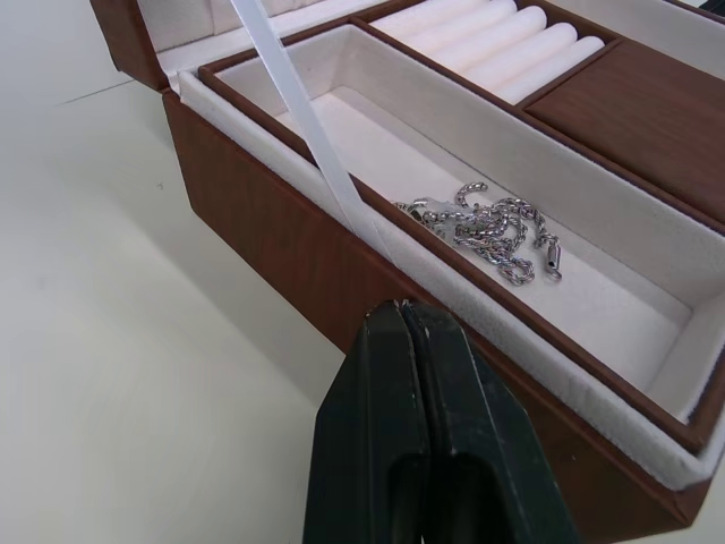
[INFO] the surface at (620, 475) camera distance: 87 millimetres
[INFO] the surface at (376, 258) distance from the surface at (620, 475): 68 millimetres
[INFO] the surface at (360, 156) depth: 156 millimetres
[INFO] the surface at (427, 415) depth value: 63 millimetres
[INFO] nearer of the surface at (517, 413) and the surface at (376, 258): The surface at (517, 413)
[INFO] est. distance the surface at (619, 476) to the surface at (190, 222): 159 millimetres
